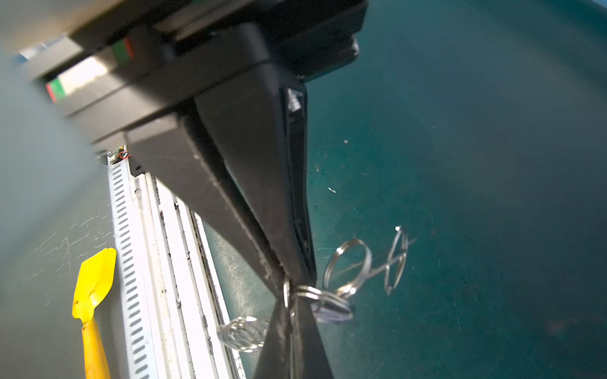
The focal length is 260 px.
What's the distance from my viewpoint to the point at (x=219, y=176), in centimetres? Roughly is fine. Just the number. 8
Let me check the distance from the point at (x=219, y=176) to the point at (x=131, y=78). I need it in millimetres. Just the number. 36
